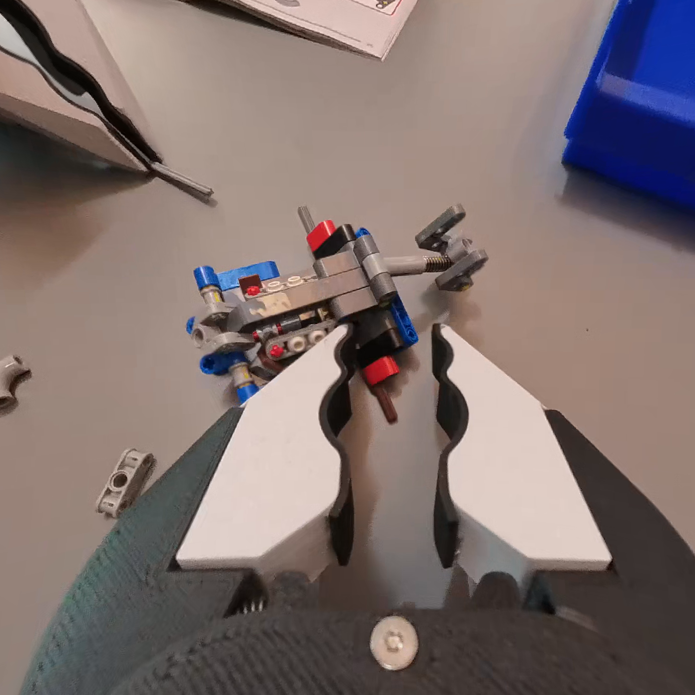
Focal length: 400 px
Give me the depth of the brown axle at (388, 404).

16.0cm

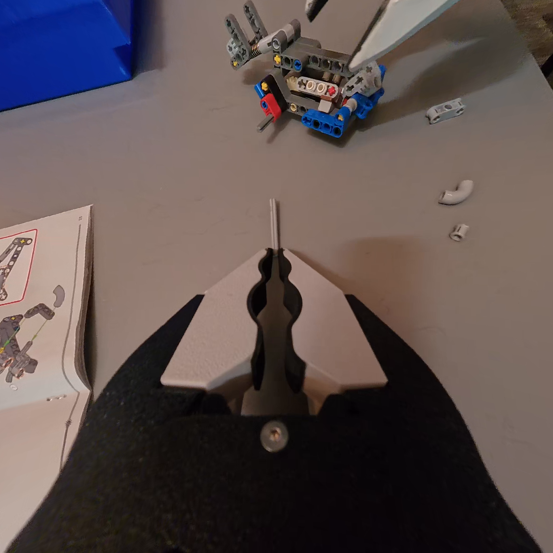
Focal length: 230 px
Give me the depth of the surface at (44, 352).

14.2cm

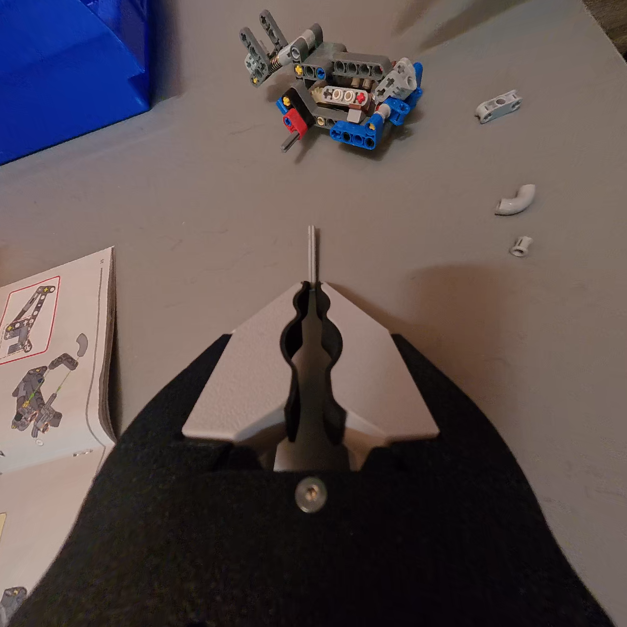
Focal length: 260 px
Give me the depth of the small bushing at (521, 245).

13.2cm

